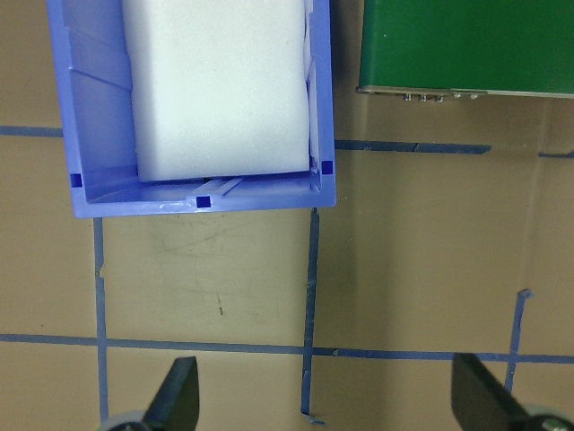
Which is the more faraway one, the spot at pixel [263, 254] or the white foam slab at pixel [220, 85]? I'd go with the spot at pixel [263, 254].
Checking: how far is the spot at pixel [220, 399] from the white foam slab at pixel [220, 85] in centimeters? About 36.1cm apart.
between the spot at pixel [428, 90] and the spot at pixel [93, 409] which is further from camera The spot at pixel [93, 409], by depth.
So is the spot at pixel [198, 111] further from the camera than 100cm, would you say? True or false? false
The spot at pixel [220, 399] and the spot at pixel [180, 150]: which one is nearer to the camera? Looks like the spot at pixel [180, 150].
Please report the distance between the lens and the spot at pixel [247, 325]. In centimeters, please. It's about 48.3cm away.
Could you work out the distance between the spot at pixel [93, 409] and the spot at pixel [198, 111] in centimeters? I get 38.3cm.
